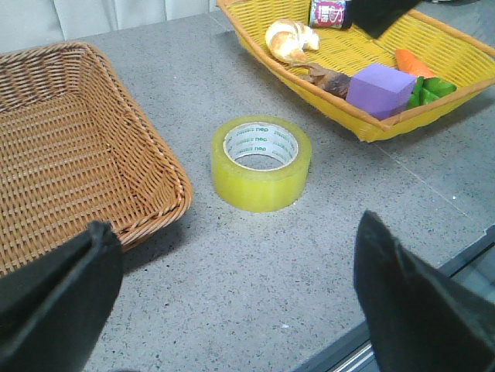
Suppose the camera sits at the origin with axes x right, y down, z forward. Where, in meters, is the tape?

0.008, 0.022, 0.383

